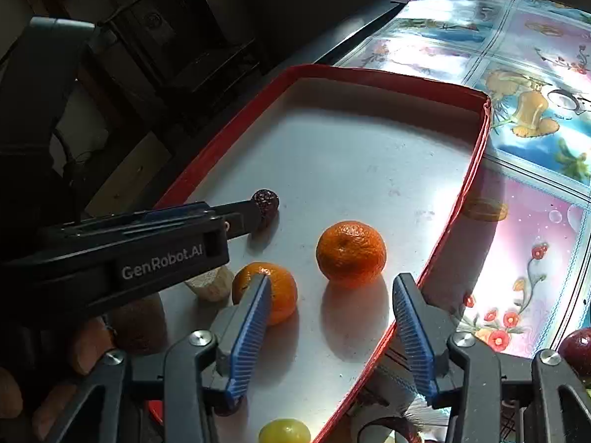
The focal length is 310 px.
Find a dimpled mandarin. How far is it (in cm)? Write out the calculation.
Pixel: (351, 253)
Endpoints: (319, 267), (383, 240)
Span in the image = sqrt((383 - 319)**2 + (267 - 240)**2) = 69 px
Actual span ~ 3.6 cm
Distance = focal length * actual span / span in the image = 310 * 3.6 / 69 = 16.2 cm
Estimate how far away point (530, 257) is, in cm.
14.8
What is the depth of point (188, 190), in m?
0.243
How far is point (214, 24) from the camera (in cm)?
140.5
